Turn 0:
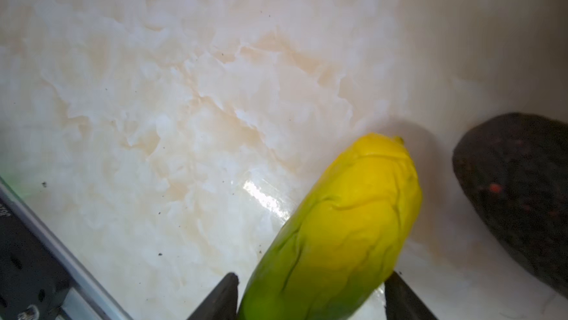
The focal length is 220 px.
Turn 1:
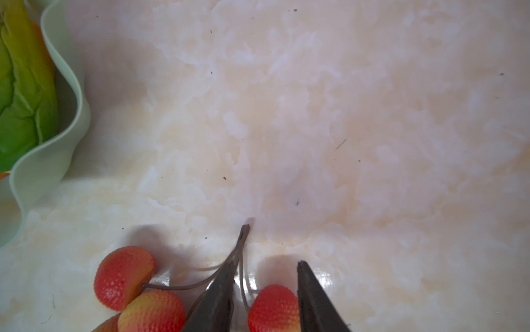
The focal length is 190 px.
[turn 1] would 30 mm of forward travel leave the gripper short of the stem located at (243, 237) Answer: yes
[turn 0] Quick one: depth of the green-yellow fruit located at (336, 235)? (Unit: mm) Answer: 77
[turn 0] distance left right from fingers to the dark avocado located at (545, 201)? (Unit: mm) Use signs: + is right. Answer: +69
